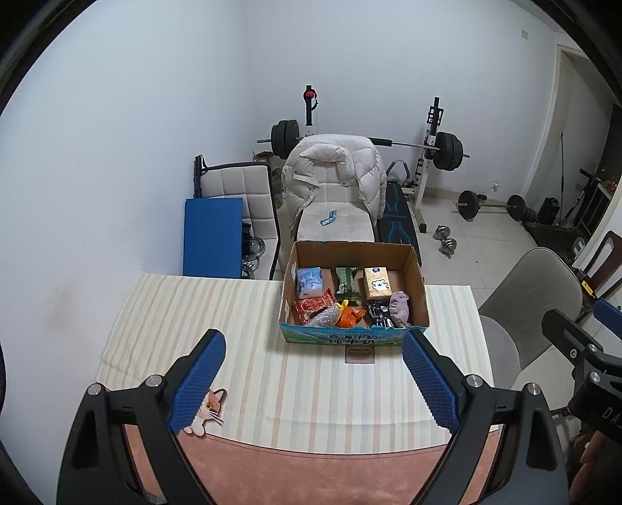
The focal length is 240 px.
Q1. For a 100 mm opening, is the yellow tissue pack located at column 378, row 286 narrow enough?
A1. Yes

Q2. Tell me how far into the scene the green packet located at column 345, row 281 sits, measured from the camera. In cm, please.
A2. 63.1 cm

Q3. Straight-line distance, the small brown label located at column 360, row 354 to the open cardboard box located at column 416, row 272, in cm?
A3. 25.4 cm

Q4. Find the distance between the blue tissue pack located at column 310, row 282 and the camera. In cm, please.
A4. 61.4 cm

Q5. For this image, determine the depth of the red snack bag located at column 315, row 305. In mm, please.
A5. 596 mm

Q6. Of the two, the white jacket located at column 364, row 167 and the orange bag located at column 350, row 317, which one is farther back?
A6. The white jacket

